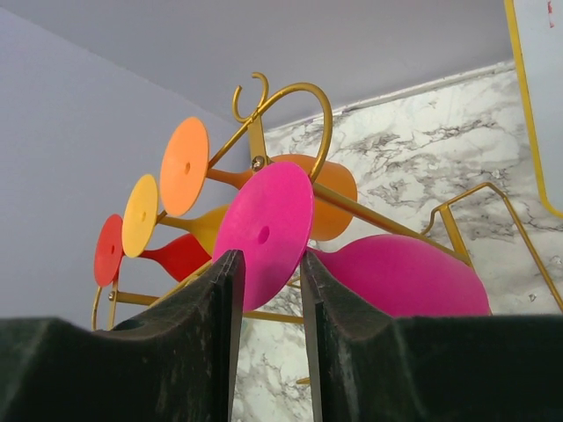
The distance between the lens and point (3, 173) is 0.628 m.
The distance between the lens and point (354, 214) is 0.250 m.
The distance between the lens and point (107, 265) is 0.345 m.
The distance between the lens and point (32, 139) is 0.654 m.
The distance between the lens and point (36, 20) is 0.645 m.
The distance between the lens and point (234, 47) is 0.583 m.
